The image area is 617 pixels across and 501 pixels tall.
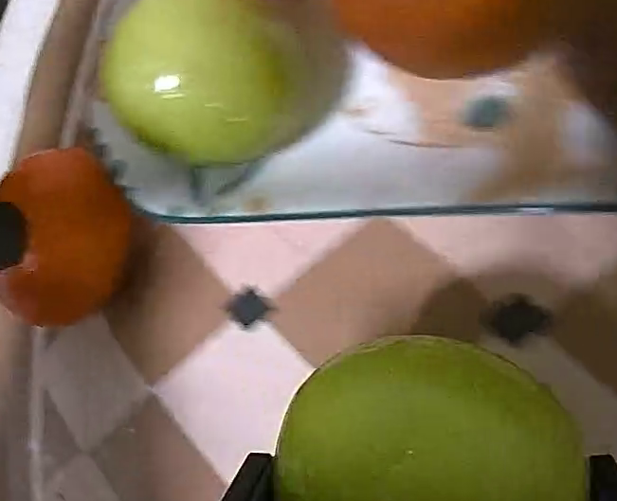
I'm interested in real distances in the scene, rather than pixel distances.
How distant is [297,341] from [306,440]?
0.239ft

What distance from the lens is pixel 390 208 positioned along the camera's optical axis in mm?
130

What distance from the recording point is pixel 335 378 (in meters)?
0.101

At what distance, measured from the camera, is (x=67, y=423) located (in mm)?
222

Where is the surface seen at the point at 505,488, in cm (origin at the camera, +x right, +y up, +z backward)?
(3.0, -3.7, -8.1)

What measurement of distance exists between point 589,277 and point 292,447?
0.082 meters

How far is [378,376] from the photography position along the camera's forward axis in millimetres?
96

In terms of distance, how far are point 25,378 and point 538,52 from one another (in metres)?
0.242

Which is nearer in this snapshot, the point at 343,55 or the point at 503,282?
the point at 503,282

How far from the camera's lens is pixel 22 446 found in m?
0.239

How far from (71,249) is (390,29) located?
121 millimetres

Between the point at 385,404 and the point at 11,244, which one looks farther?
the point at 11,244

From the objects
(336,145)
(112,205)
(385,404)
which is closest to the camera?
(385,404)

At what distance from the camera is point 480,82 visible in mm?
146

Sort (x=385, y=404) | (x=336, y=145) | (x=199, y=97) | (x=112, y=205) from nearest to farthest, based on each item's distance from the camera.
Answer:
(x=385, y=404)
(x=199, y=97)
(x=336, y=145)
(x=112, y=205)

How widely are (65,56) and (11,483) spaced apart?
0.684ft

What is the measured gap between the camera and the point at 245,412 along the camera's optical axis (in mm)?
175

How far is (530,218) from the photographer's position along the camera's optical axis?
140mm

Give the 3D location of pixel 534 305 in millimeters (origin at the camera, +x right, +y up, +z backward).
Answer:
(55, -13, -136)

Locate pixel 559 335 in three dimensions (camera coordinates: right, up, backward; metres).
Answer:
(0.060, -0.020, -0.131)

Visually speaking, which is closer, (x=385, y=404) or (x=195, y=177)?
(x=385, y=404)

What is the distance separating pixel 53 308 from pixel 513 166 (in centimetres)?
15.1

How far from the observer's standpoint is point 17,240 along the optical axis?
5.79 inches
